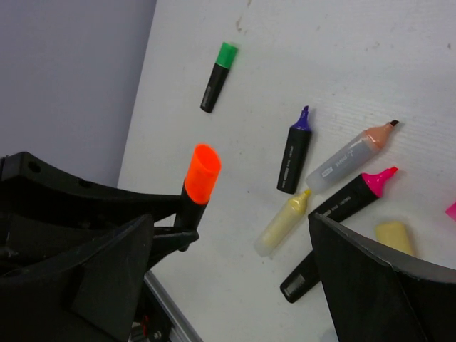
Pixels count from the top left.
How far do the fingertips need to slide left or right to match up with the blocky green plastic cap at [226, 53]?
left: 0.9 cm
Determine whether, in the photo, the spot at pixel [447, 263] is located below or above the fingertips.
below
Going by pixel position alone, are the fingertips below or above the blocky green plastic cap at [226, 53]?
below
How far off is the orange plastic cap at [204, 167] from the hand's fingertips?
3.6 cm
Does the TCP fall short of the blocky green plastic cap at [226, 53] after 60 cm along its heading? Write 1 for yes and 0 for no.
0
